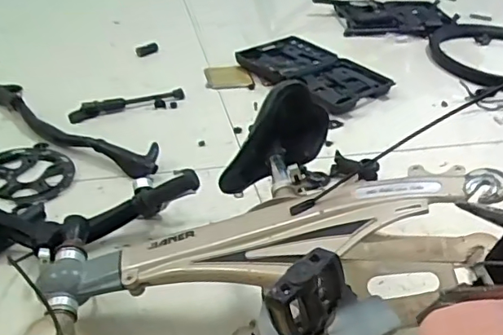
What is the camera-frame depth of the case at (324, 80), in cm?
142.9
